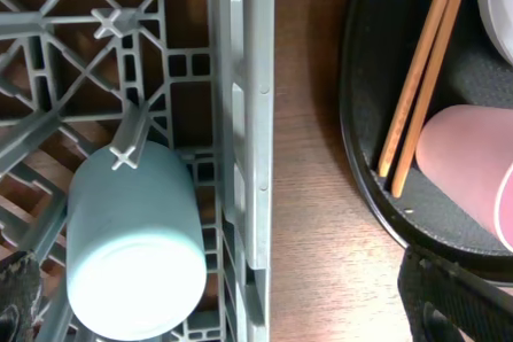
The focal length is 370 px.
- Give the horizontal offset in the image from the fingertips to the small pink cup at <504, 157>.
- 13.8 cm right
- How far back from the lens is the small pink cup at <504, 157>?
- ~18.0 cm
